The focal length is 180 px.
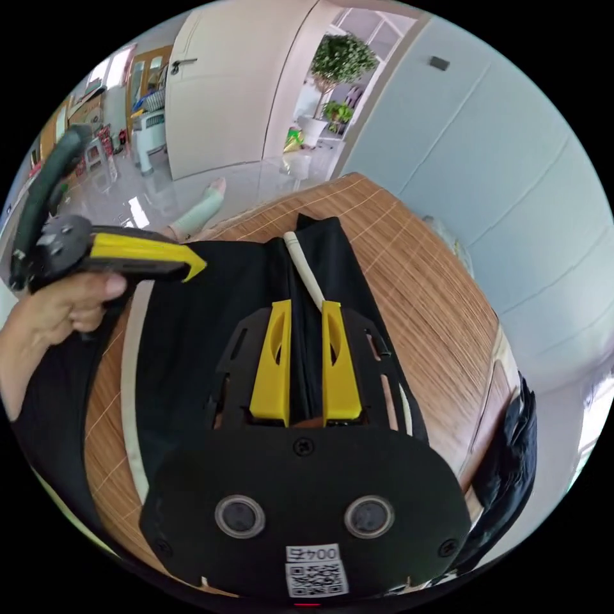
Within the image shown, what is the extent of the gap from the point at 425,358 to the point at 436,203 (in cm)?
99.4

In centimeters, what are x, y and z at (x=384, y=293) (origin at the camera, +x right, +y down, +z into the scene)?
(15.1, -3.9, 33.5)

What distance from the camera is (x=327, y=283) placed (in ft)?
0.96

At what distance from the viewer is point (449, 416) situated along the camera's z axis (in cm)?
27.9

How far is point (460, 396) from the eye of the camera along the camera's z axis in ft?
0.99

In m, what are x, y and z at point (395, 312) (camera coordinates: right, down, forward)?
(0.171, -0.001, 0.326)

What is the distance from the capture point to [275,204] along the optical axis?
34.4 cm

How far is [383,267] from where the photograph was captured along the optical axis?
35.9 centimetres

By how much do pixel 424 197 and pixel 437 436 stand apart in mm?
1149

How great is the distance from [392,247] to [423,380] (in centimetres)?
30.5

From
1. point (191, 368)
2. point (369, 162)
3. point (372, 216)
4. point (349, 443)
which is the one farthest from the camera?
point (369, 162)

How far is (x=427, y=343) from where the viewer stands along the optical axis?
1.054 feet

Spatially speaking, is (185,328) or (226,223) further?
(226,223)

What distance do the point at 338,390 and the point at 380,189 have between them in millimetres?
639

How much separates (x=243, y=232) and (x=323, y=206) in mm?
204

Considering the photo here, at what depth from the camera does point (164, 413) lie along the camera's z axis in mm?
158

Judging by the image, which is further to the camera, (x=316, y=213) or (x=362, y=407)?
(x=316, y=213)

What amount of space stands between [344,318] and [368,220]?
40.6cm

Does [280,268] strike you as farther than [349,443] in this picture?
Yes

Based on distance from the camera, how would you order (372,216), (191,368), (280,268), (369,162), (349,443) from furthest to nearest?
(369,162) → (372,216) → (280,268) → (191,368) → (349,443)

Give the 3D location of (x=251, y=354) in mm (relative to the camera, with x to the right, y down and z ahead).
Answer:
(-27, 20, 82)

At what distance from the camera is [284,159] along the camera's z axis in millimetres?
1462

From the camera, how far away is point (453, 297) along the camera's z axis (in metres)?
0.40
